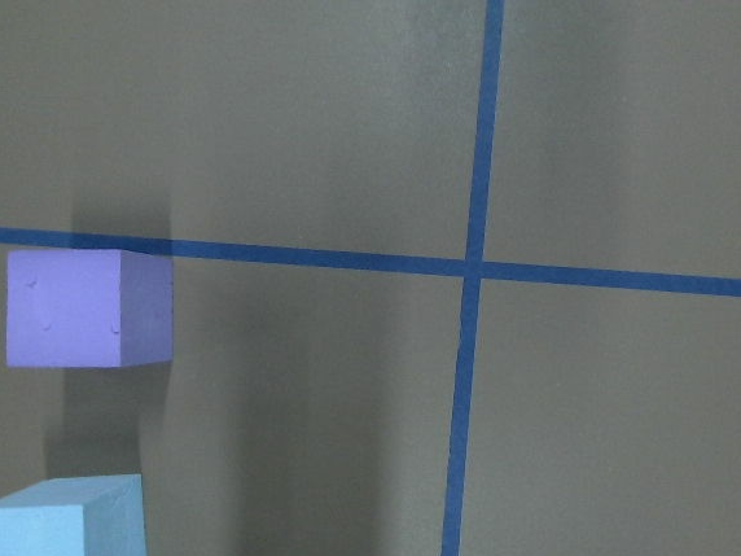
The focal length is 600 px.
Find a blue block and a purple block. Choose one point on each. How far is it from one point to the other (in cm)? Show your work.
Blue block: pixel (61, 546), depth ≈ 29.9 cm
Purple block: pixel (88, 309), depth ≈ 30.4 cm
Gap across the image ≈ 12.0 cm
Depth gap = 30.4 - 29.9 = 0.5 cm
Straight-line distance = √(gap across the image² + depth gap²) = √(12.0² + 0.5²) = 12.0 cm
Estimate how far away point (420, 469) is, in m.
0.352
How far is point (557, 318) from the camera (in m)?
0.348
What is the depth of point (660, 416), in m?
0.345
